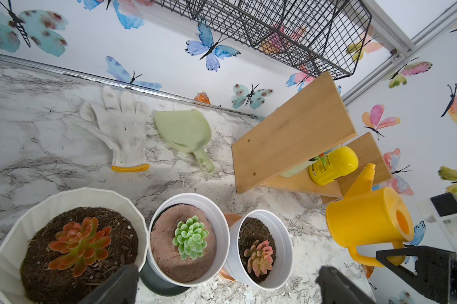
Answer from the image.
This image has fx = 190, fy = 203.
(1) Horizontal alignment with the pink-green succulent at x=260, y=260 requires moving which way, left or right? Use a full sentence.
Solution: In the photo, the pink-green succulent at x=260, y=260 is found to the right of the gripper.
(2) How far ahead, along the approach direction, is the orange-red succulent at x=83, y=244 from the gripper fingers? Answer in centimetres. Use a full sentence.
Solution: Looking down the gripper's axis, the fingertips are behind the orange-red succulent at x=83, y=244 by 10.8cm.
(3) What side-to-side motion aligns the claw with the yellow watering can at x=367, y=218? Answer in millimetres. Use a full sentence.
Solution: Laterally, the yellow watering can at x=367, y=218 lies away from the gripper tips by 238mm right.
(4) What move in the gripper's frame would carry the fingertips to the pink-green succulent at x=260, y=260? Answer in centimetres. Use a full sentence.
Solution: The TCP reaches the pink-green succulent at x=260, y=260 after a tool-frame translation of 6.0cm right, 21.7cm down and 18.2cm forward.
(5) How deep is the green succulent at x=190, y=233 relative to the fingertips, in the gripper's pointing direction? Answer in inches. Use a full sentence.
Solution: The green succulent at x=190, y=233 lies ahead of the gripper tips, along the gripper axis, by 6.3in.
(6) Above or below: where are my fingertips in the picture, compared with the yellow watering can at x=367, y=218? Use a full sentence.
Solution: In the picture, the fingertips are below the yellow watering can at x=367, y=218.
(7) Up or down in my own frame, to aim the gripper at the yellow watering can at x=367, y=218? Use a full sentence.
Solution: In the gripper's frame, the vertical direction toward the yellow watering can at x=367, y=218 is down.
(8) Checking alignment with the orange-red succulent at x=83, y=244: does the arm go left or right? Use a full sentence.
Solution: The lateral correction needed for the orange-red succulent at x=83, y=244 is to the left.
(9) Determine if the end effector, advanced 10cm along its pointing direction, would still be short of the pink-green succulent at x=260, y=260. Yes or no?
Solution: Yes.
